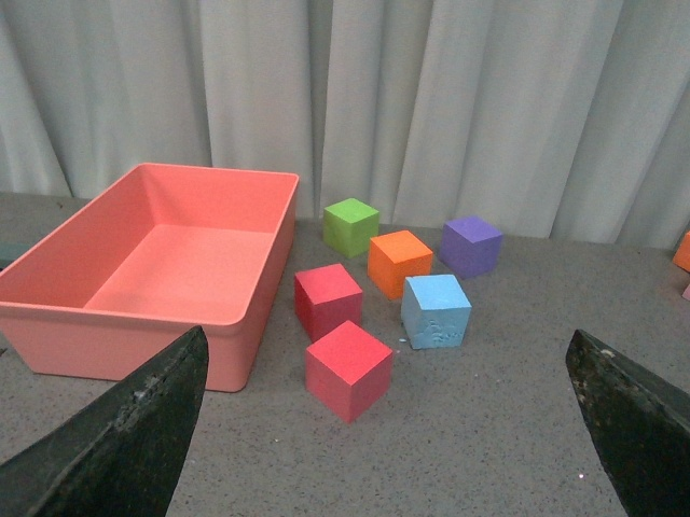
1. In this image, is the blue block located at (437, 307) less than 7.5 inches from the tips of the fingers?
A) Yes
B) No
B
